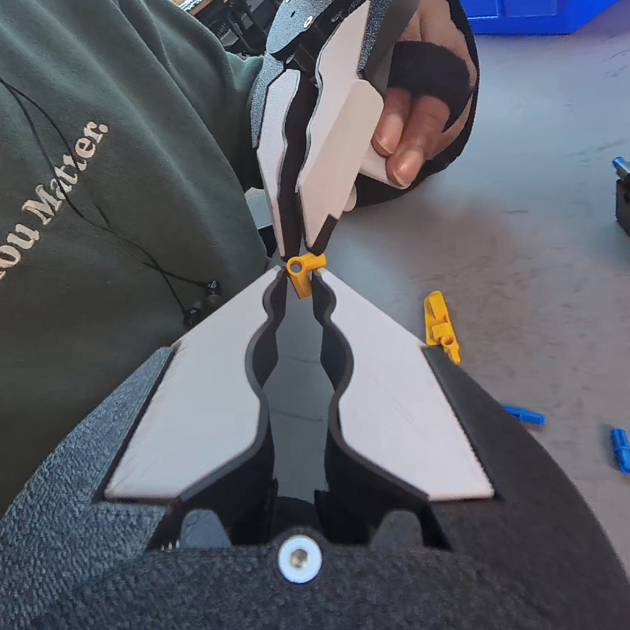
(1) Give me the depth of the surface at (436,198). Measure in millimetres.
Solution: 290
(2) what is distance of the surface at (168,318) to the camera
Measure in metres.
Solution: 0.250
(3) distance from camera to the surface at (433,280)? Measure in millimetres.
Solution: 243
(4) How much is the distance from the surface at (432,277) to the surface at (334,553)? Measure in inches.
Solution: 8.3
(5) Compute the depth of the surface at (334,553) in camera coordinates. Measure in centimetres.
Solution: 5.3
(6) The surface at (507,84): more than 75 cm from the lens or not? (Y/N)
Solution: N
